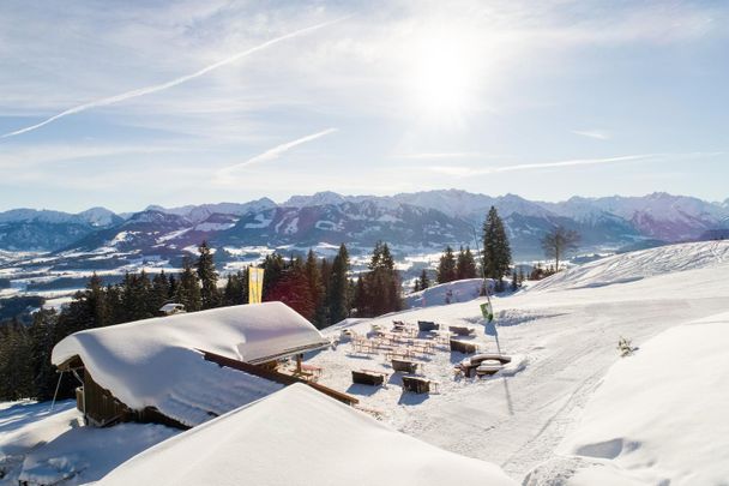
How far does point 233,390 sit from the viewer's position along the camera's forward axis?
15961 millimetres

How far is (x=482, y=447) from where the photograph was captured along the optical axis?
53.9 ft

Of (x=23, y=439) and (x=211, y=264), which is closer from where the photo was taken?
(x=23, y=439)

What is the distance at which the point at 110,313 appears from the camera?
52.3 meters

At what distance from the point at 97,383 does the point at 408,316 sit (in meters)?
36.4

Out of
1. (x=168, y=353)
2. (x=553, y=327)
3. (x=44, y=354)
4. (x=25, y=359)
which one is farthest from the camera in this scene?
(x=25, y=359)

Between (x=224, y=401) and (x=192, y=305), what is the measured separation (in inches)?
1773

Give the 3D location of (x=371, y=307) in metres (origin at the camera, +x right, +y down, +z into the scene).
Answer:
(1.06, 10.41, 74.06)

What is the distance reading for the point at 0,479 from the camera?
1873 centimetres

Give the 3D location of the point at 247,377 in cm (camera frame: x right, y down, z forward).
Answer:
(-420, 482, 1655)

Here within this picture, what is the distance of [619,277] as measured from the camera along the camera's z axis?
2377 inches

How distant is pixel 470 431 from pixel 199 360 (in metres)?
11.1

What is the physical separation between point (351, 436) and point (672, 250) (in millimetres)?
75873

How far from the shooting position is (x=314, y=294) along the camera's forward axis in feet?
223

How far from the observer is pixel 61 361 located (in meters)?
21.1

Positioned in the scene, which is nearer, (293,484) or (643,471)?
(293,484)

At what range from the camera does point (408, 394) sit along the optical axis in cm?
2455

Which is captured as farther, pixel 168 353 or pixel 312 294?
pixel 312 294

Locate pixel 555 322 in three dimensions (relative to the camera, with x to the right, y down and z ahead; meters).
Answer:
(16.00, 6.62, 38.53)

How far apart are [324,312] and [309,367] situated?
41.7 meters

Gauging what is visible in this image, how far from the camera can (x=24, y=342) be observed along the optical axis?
200ft

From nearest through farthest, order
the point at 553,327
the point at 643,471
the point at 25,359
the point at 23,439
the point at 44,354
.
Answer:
the point at 643,471 → the point at 23,439 → the point at 553,327 → the point at 44,354 → the point at 25,359

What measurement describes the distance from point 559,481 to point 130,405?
14848mm
